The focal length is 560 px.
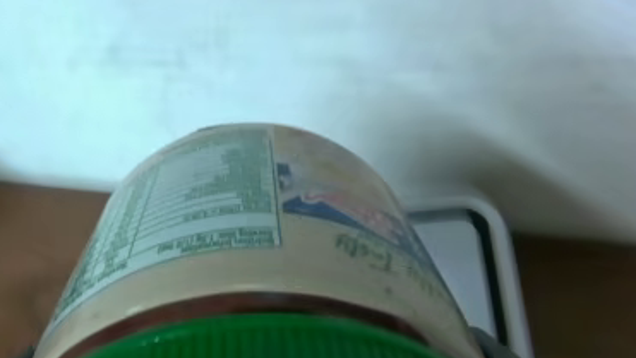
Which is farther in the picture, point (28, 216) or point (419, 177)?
point (28, 216)

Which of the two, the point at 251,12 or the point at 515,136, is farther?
the point at 515,136

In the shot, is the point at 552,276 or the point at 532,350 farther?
the point at 552,276

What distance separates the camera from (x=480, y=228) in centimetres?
33.7

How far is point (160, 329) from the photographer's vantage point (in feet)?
0.190

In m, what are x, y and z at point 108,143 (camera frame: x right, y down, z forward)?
(-0.148, -0.026, 0.379)

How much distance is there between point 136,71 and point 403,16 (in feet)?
0.511

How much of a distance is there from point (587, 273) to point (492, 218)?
6.2cm

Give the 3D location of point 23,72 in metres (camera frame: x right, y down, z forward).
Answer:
(-0.187, -0.068, 0.333)

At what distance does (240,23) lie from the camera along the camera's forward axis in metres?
0.266

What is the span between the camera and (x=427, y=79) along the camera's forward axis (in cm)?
27.2

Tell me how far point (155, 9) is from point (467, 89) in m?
0.156

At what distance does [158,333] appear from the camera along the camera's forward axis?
5.8 centimetres

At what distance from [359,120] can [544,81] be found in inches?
3.59

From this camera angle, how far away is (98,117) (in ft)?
1.167

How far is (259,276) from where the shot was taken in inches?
2.53

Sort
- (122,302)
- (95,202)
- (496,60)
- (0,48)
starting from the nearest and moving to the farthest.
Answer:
(122,302)
(496,60)
(0,48)
(95,202)

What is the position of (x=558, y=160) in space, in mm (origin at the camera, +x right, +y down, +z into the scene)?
(121, -9, 301)

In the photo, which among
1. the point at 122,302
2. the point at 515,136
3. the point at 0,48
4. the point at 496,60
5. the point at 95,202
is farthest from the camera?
the point at 95,202

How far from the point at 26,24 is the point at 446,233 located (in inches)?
10.67

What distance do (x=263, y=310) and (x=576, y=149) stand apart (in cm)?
26.9

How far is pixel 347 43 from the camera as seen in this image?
26.3 centimetres

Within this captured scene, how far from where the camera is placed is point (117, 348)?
0.190 ft
